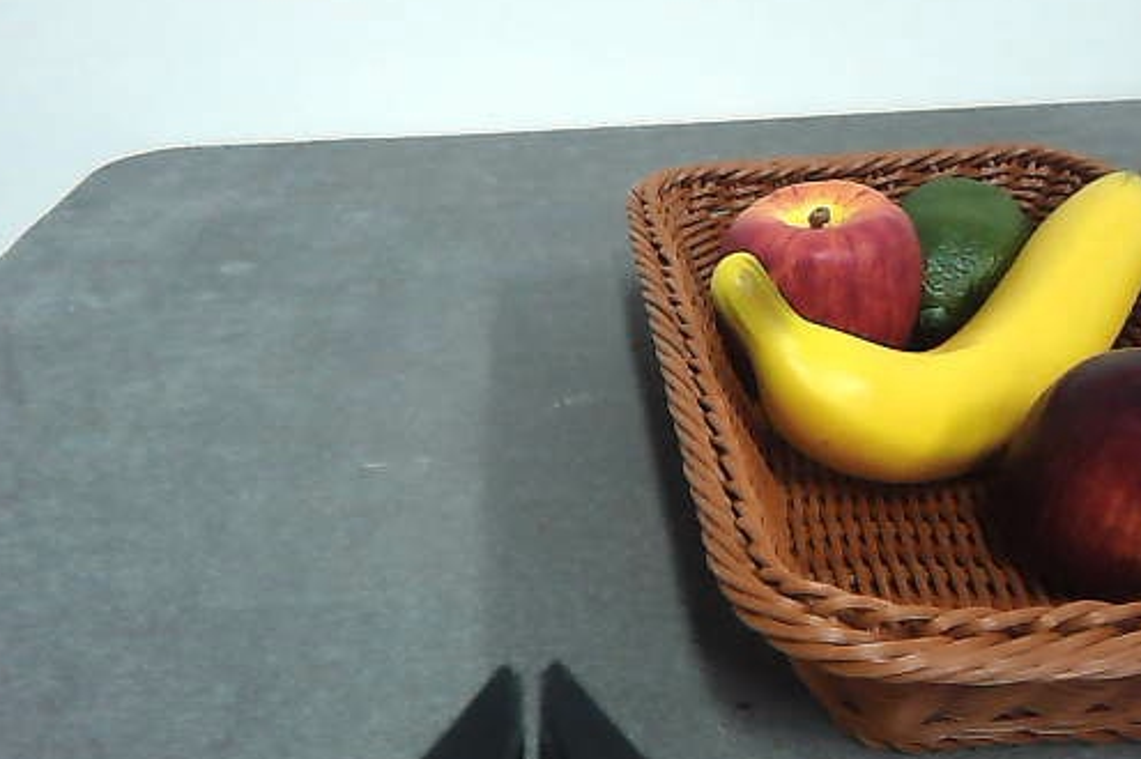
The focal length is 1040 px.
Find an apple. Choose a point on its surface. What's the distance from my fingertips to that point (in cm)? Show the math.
Where the fingertips would meet: at (541, 696), depth: about 12.3 cm
Apple: at (833, 242), depth: about 33.6 cm
Ahead = object depth - fingertip depth = 33.6 - 12.3 = 21.3 cm
Right of the fingertips: about 9.6 cm
Down from the fingertips: about -9.5 cm
Straight-line distance = sqrt(ahead^2 + right^2 + down^2) = sqrt(21.3^2 + 9.6^2 + (-9.5)^2) = 25.2 cm
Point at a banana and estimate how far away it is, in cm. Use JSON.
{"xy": [886, 415], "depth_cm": 29.8}
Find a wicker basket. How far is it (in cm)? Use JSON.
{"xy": [932, 649], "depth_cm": 20.3}
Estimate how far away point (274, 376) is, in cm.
42.8
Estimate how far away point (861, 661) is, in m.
0.207
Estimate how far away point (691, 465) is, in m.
0.259
